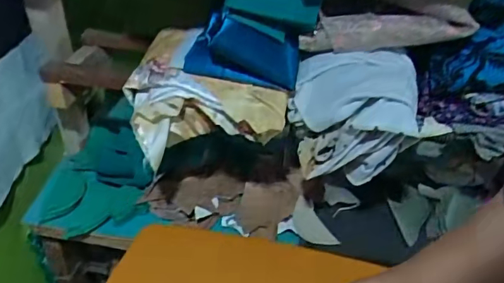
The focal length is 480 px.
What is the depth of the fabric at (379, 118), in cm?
72.7
